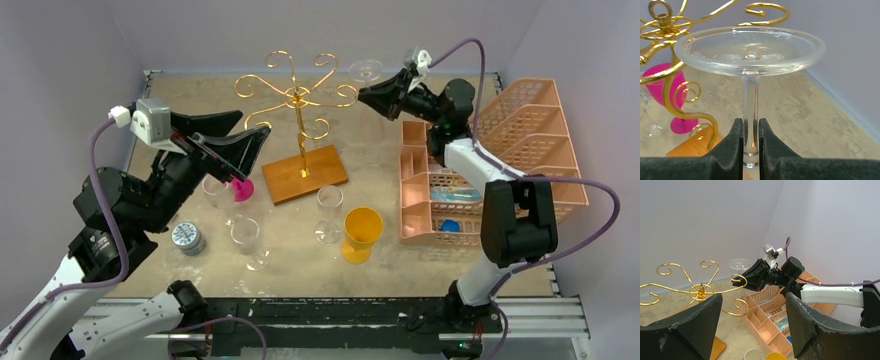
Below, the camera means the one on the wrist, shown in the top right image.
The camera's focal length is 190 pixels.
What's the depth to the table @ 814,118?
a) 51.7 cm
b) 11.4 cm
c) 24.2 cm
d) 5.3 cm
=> a
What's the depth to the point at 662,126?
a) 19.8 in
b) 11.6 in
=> a
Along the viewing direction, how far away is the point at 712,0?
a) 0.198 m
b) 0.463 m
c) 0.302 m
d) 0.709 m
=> d
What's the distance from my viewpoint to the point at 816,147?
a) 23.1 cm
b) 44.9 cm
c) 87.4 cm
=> b
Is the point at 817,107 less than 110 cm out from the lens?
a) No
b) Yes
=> b
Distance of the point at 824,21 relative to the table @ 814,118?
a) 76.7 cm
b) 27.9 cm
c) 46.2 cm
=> b
